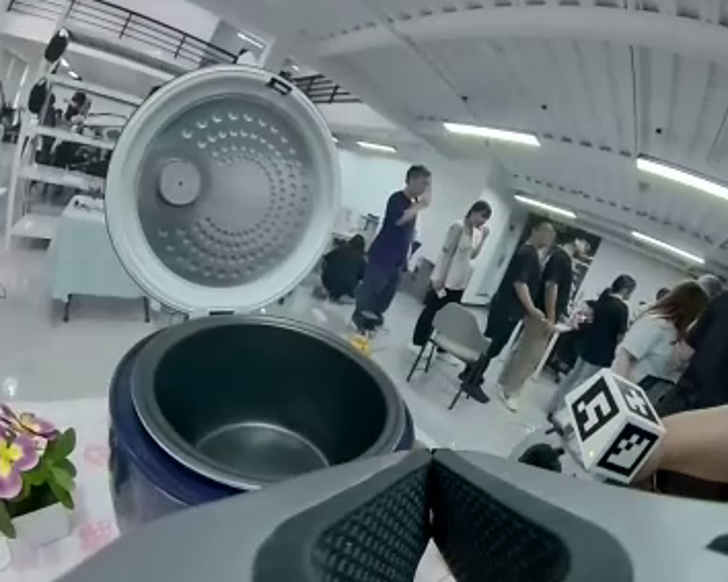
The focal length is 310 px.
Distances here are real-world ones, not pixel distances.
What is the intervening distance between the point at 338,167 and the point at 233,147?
0.14 m

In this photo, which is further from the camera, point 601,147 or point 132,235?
point 601,147

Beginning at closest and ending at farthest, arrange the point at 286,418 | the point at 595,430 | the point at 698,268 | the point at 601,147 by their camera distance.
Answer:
the point at 595,430, the point at 286,418, the point at 601,147, the point at 698,268

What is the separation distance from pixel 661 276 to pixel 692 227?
2.966ft

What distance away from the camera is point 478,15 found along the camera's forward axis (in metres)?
1.72

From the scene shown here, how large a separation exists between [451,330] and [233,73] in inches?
86.79

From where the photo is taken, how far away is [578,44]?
1.55 m

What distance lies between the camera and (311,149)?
0.37 metres

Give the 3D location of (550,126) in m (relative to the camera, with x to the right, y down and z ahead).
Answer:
(2.011, -1.888, 2.870)

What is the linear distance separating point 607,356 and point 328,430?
3.00 meters

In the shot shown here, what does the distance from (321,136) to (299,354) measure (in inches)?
10.49

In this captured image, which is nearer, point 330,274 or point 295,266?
point 295,266

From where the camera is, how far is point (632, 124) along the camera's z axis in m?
2.00

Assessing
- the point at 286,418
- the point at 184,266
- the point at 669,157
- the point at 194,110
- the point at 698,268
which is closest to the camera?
the point at 194,110

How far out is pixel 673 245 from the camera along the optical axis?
10.400ft

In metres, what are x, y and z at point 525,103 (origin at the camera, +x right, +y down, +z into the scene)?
(1.603, -1.986, 2.690)

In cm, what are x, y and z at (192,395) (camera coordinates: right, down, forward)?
(-18.3, 10.8, 31.0)

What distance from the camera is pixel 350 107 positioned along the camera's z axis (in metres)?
4.58

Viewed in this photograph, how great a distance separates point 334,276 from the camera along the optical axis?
140.88 inches

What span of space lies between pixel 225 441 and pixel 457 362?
3005 mm

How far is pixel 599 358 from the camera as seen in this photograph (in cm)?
233.2

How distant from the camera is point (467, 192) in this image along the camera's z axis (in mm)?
4225

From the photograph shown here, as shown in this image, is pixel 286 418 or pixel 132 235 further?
pixel 286 418
